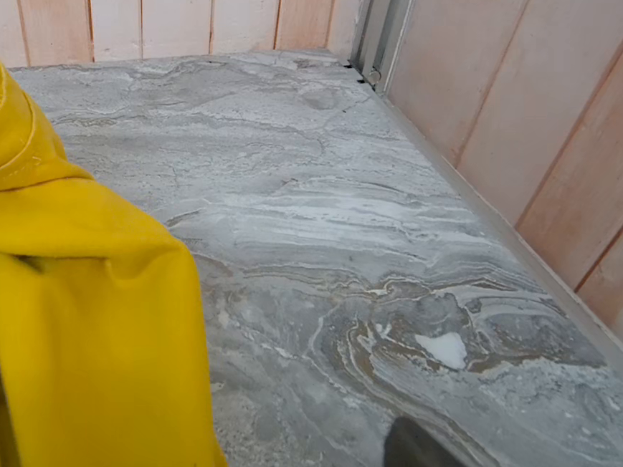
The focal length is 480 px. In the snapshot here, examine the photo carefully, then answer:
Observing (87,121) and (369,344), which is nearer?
(369,344)

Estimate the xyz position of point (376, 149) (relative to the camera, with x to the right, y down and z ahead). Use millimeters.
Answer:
(42, -59, 382)

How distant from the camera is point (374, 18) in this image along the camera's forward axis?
49.7cm

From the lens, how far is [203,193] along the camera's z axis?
310 mm

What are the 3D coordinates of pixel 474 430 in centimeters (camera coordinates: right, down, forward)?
(6.0, 7.4, 24.1)

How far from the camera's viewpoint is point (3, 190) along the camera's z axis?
162 millimetres

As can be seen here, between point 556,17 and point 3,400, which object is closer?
point 3,400

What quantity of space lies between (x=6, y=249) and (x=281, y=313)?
0.144 metres

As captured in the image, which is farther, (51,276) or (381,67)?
(381,67)

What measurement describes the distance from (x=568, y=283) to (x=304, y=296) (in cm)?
20.7

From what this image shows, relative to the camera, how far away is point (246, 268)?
0.274m

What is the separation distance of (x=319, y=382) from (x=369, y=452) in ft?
0.100

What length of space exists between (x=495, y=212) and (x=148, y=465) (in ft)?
1.175

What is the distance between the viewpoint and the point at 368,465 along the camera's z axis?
8.56 inches

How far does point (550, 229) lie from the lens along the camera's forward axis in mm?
402

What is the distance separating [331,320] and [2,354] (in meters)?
0.163

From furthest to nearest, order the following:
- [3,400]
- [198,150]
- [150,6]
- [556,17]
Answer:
[150,6] → [556,17] → [198,150] → [3,400]

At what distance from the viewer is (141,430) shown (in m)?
0.147

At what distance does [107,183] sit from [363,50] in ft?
1.050

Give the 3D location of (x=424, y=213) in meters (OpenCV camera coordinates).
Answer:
(0.063, -0.013, 0.338)

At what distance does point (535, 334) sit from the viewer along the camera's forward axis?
0.288 meters

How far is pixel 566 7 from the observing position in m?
0.365

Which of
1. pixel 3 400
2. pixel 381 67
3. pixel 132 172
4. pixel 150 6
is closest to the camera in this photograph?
pixel 3 400
